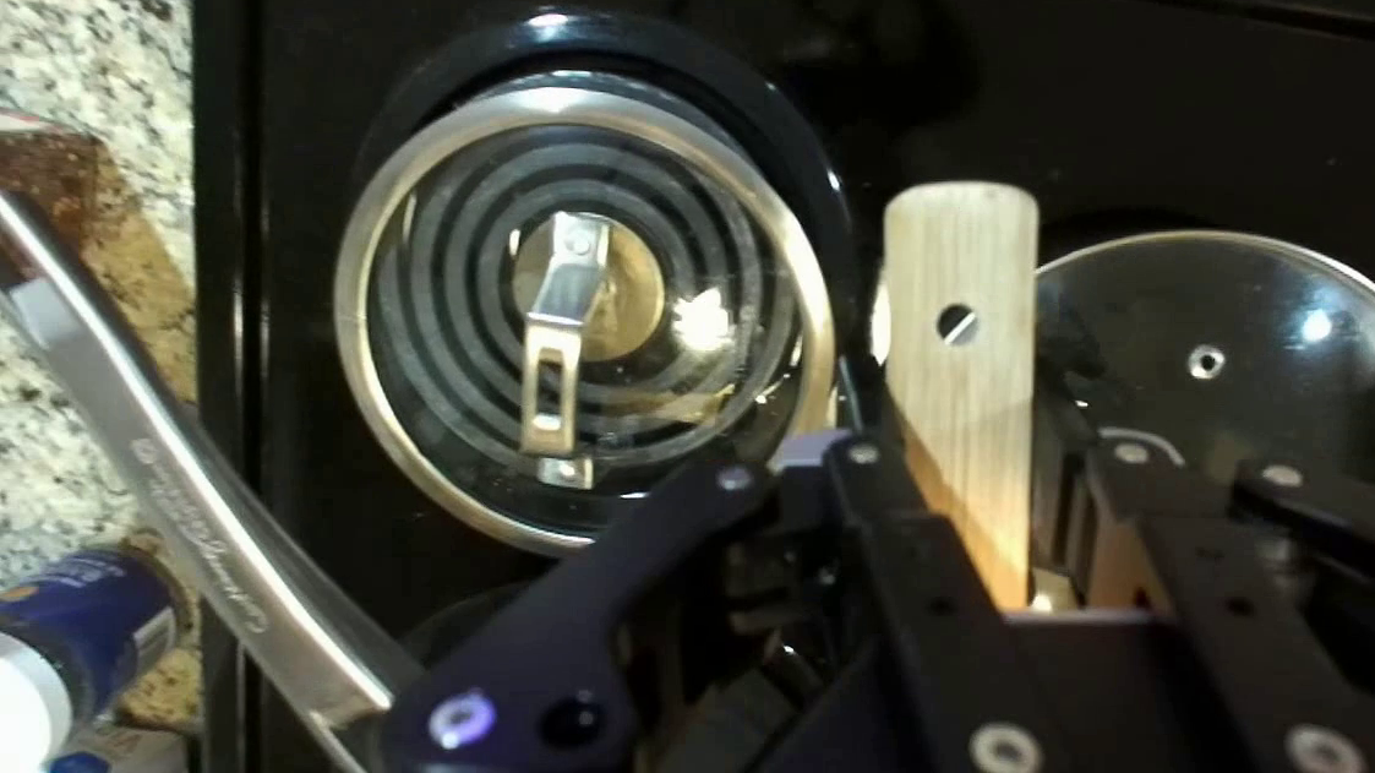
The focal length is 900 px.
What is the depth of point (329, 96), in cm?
31.4
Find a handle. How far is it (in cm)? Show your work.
Position in the image: (960, 226)
Edges: (890, 393), (1032, 396)
Size in pixels = sqrt((1032 - 890)^2 + (396 - 393)^2) = 142 px
Physical size ≈ 2.4 cm
Depth = focal length * physical size / size in pixels = 900 * 2.4 / 142 = 15.2 cm
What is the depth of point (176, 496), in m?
0.228
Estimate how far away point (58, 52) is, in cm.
36.5
